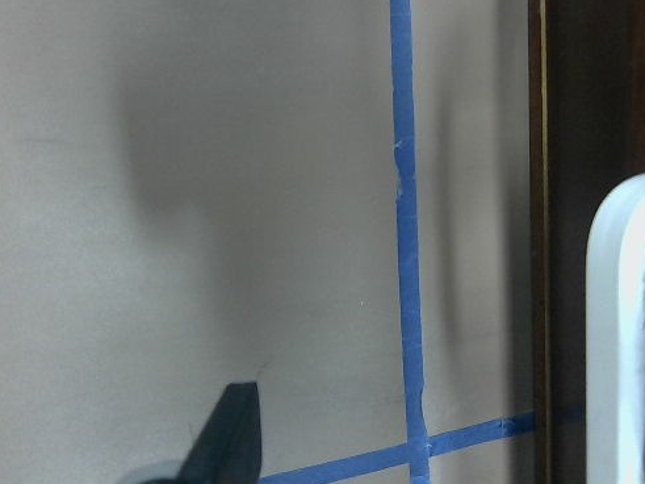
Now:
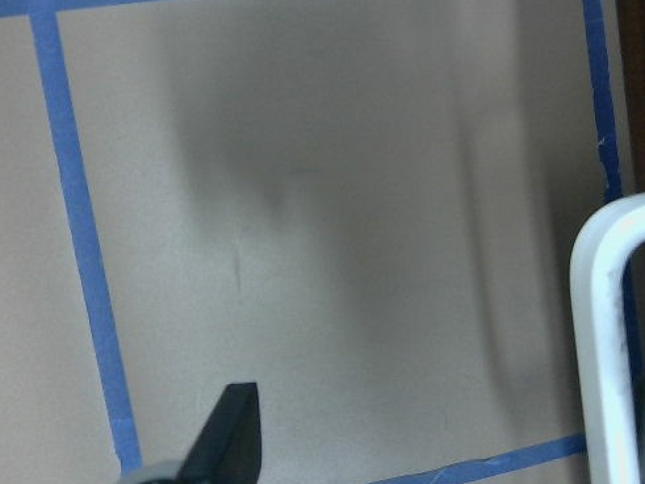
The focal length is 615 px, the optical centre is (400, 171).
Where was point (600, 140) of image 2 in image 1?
[397, 142]
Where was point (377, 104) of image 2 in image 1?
[139, 74]
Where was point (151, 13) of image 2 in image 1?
out of view
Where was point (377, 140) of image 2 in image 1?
[136, 115]
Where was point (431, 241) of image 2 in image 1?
[195, 237]
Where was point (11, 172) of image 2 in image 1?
out of view
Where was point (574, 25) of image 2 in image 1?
[378, 16]
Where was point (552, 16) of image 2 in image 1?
[354, 2]
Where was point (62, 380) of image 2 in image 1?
out of view
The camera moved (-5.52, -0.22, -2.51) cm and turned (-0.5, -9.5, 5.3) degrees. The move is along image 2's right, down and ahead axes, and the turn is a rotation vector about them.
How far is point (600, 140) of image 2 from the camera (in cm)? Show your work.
Match in image 1: (397, 142)
Lens distortion: small
Without the rotation = (397, 142) rotated by (0.5, 9.5, -5.3) degrees = (497, 132)
Shift in x = 497 − 600 = -103 px
Pixels from centre = 497 − 400 = 97 px
Depth = (focal length × move right − pixels from centre × move ahead) / shift = (615 × (-5.52) − 97 × (-2.51)) / (-103) = (-3394.8 − (-243.47)) / (-103) = -3151.33 / (-103) = 30.6 cm
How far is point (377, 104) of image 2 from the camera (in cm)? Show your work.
Match in image 1: (139, 74)
Lens distortion: small
Without the rotation = (139, 74) rotated by (0.5, 9.5, -5.3) degrees = (245, 93)
Shift in x = 245 − 377 = -132 px
Pixels from centre = 245 − 400 = -155 px
Depth = (focal length × move right − pixels from centre × move ahead) / shift = (615 × (-5.52) − (-155) × (-2.51)) / (-132) = (-3394.8 − 389.05) / (-132) = -3783.85 / (-132) = 28.7 cm
